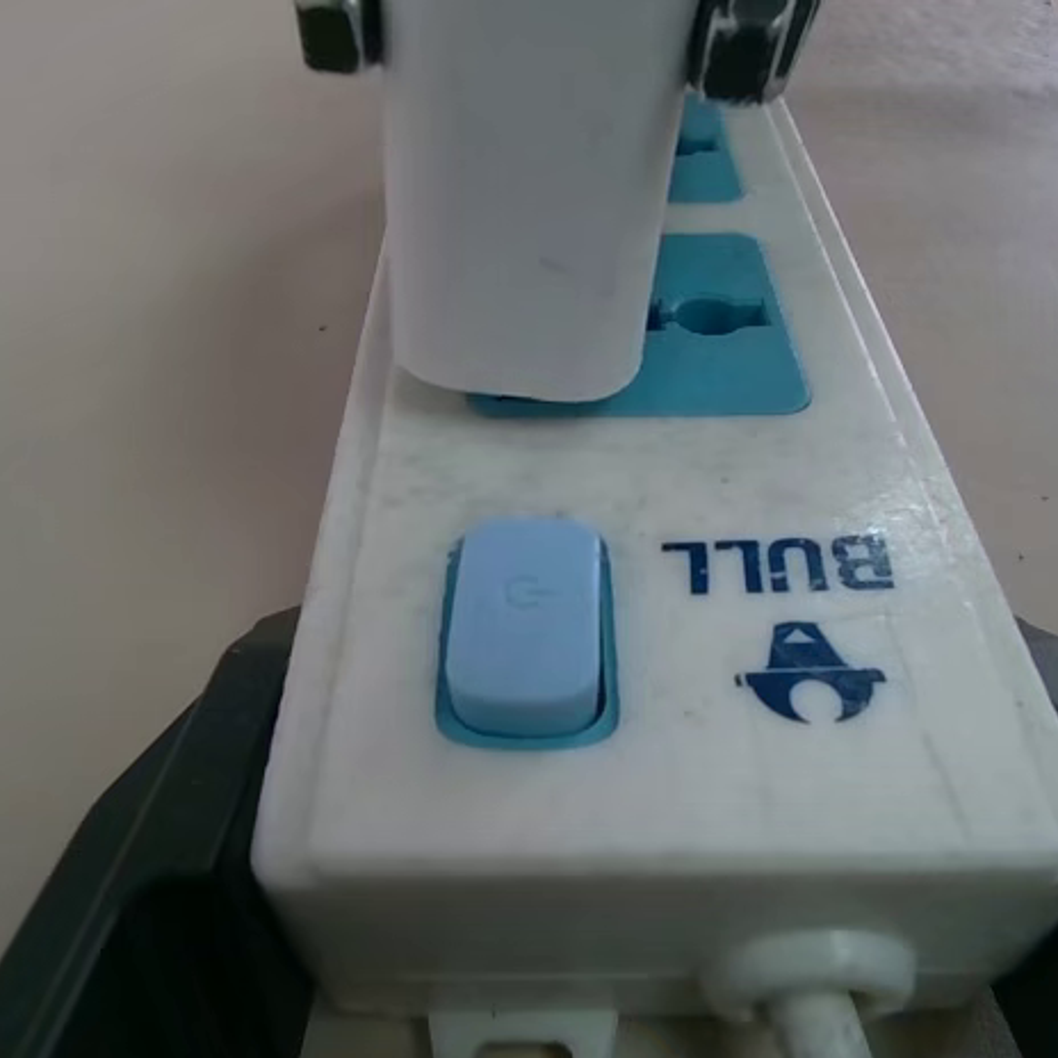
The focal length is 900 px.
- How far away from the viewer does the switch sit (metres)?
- Approx. 0.067 m.
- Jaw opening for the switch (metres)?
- Approx. 0.011 m.
